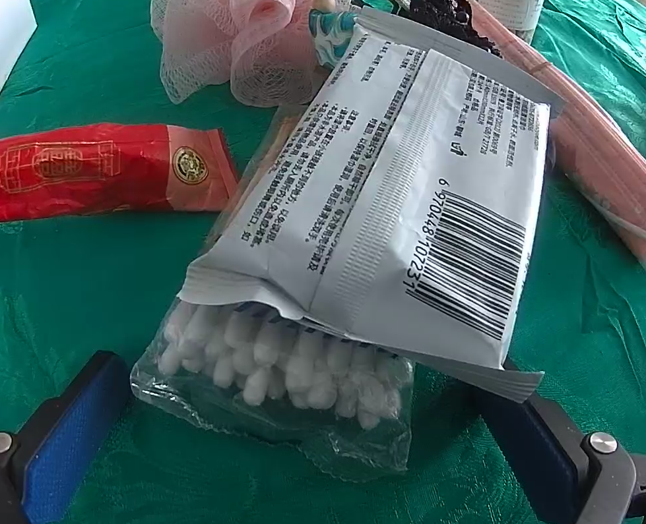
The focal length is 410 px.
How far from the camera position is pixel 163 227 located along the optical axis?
0.134m

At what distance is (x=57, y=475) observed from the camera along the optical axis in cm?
6.2

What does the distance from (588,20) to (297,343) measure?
0.459 metres

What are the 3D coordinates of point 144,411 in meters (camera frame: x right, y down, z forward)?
(-0.048, 0.042, 0.099)

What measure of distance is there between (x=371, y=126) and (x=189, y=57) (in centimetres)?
10.4

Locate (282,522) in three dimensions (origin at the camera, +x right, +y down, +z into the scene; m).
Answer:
(-0.009, 0.065, 0.086)

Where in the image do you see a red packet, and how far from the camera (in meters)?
(62,174), 0.110 meters

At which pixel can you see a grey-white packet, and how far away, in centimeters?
(398, 194), 9.2 centimeters

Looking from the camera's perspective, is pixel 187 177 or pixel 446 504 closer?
pixel 446 504

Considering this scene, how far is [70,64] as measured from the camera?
0.684 feet

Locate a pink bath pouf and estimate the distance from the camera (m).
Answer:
(247, 23), 0.137 m

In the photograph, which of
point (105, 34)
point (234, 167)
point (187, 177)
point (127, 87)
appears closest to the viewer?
point (187, 177)

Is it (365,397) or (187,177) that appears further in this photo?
(187,177)

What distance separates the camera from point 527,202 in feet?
0.317

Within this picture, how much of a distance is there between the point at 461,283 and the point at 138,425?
9.0cm

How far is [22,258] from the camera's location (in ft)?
0.401

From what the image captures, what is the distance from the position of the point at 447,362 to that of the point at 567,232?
0.103 metres

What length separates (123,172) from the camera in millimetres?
119

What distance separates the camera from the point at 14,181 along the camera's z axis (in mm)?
103

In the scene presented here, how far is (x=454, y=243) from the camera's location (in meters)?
0.089
